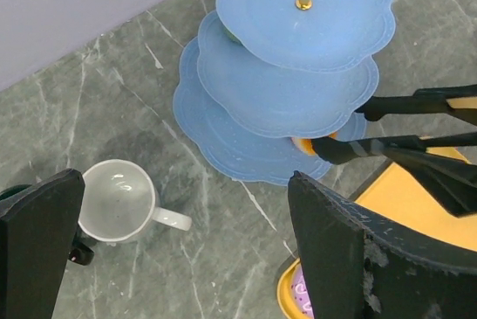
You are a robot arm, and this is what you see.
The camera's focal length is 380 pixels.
> Trimming a strip off just one side edge, which side, right or left, would you crop to cut out the gold handle but keep the white mug?
Options: right | left
right
> Ignoring the half of the frame that the white mug is in, which half remains to look at, left or right?
Options: left | right
right
